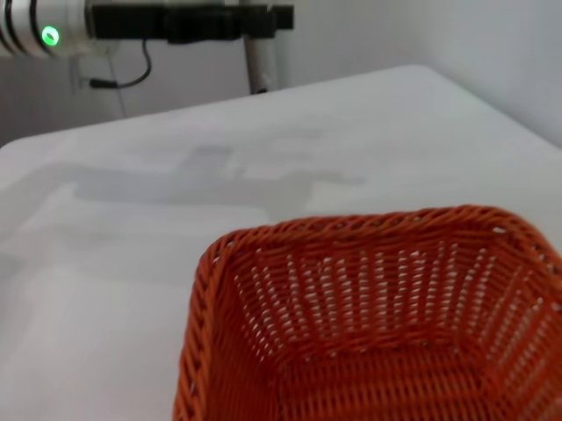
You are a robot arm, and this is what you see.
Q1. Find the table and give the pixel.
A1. (133, 220)

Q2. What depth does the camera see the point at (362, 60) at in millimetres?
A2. The point at (362, 60) is at a depth of 1004 mm.

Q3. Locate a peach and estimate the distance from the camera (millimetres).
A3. This photo doesn't show any peach.

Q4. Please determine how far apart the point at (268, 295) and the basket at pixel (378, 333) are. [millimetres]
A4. The basket at pixel (378, 333) lies at a distance from the point at (268, 295) of about 90 mm.

